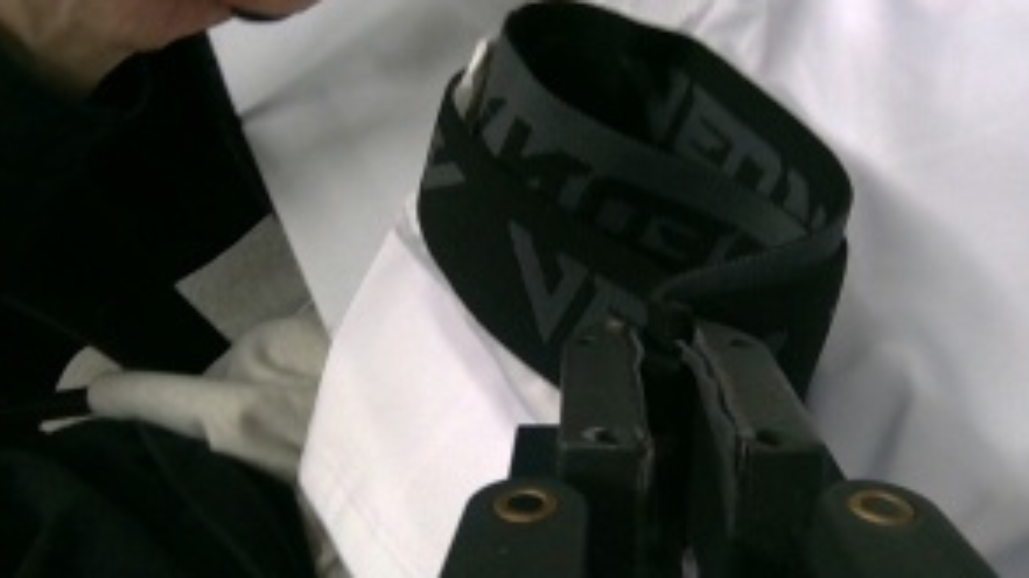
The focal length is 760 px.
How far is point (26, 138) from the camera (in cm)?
28.4
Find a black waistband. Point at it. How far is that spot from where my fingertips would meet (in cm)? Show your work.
Where the fingertips would meet: pixel (640, 370), depth ≈ 11.2 cm
Black waistband: pixel (635, 190), depth ≈ 13.6 cm
Forward = object depth - fingertip depth = 13.6 - 11.2 = 2.4 cm
Right of the fingertips ≈ 0.1 cm
Down from the fingertips ≈ -3.1 cm
Total distance = sqrt(forward^2 + right^2 + down^2) = sqrt(2.4^2 + 0.1^2 + (-3.1)^2) = 3.9 cm
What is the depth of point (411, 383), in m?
0.222
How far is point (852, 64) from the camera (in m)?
0.194
